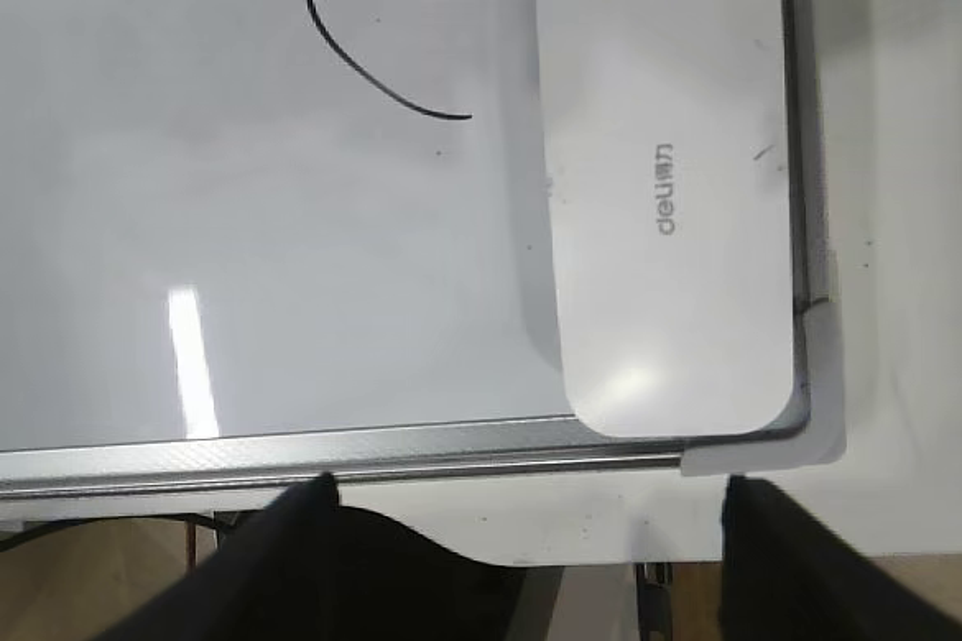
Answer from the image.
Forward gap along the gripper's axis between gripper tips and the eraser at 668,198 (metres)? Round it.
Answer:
Roughly 0.10 metres.
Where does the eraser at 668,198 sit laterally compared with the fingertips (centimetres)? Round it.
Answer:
4 centimetres right.
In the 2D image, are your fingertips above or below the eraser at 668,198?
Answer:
Below.
